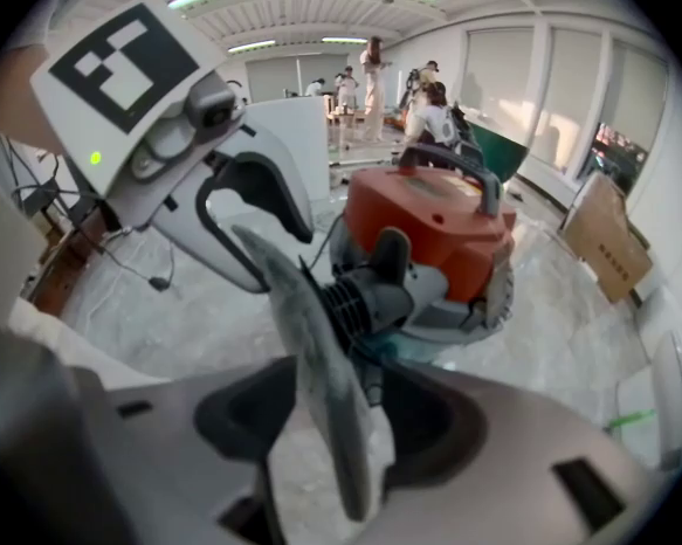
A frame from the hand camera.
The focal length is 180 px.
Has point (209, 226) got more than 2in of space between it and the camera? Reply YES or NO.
YES

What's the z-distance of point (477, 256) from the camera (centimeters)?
It's 13.1cm away.

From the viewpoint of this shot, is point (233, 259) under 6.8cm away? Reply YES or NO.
NO

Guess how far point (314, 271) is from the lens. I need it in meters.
That's 0.677m.

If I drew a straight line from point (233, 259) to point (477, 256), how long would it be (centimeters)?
That's roughly 18.9cm.

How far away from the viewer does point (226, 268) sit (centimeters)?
The camera is 9.7cm from point (226, 268).

